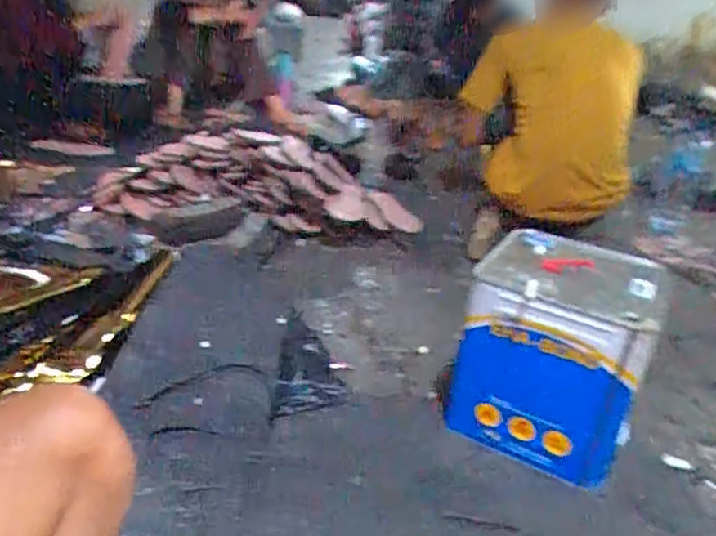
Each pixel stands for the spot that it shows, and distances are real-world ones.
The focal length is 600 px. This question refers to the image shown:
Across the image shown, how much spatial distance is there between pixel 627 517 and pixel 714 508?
0.488 ft

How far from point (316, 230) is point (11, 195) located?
796mm

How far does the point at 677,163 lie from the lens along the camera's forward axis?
1641mm

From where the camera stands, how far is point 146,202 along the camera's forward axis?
153.3cm

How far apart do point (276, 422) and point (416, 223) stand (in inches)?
38.33

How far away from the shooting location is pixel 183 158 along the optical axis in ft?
4.97

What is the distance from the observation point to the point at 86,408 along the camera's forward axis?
1.414ft

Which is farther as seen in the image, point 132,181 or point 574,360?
point 132,181

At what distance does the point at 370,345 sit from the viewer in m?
1.12

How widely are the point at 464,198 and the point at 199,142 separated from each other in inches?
29.28

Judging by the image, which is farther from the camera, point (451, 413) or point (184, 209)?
point (184, 209)

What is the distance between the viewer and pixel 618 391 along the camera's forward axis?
0.76 metres

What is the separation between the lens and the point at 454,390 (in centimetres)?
90.7

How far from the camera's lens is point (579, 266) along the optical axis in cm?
89.0

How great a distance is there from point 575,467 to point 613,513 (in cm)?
6.9

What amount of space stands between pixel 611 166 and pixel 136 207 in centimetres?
129.5

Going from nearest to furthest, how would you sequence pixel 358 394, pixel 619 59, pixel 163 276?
pixel 358 394 < pixel 163 276 < pixel 619 59

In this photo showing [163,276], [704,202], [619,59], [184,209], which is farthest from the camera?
[704,202]

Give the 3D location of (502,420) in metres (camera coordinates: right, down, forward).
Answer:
(0.206, 0.218, 0.859)

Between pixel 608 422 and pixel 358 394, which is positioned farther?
pixel 358 394

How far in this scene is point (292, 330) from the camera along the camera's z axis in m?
1.09

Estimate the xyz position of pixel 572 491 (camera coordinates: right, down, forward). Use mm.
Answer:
(284, 296, 797)

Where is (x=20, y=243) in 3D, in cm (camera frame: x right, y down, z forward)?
(-77.9, -5.7, 138.5)
